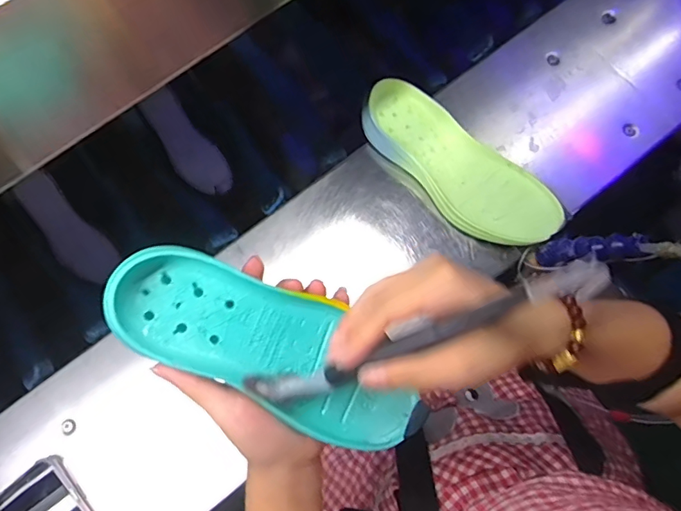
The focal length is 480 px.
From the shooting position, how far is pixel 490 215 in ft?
1.975

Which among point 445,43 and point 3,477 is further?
point 445,43

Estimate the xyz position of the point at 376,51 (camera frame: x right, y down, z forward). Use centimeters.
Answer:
(5.7, -32.6, 77.2)

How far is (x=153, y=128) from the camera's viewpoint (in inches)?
25.53

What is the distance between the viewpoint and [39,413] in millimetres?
564

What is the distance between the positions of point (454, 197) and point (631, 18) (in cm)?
38.0

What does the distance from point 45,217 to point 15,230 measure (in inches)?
1.55

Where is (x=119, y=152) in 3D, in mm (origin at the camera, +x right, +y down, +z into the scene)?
(-303, -142, 665)

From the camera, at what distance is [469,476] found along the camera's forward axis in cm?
41.3

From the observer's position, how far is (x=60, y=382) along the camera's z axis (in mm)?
572

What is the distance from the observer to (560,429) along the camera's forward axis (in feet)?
1.491

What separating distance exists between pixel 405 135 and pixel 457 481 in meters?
0.400

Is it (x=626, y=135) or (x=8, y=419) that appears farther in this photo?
(x=626, y=135)

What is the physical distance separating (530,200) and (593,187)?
99 mm

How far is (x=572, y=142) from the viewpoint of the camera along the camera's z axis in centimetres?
64.6

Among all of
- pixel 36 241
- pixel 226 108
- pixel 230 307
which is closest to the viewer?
pixel 230 307

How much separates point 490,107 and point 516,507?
49.5 centimetres

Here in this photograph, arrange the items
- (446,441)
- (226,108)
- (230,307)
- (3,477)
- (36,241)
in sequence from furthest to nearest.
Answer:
(226,108) > (36,241) > (3,477) > (446,441) > (230,307)

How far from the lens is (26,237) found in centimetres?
61.9

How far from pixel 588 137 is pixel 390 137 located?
0.274 metres

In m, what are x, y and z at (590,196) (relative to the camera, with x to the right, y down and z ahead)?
(0.319, -0.076, 0.618)

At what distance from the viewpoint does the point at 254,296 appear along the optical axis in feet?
1.019

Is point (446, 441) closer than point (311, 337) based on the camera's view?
No
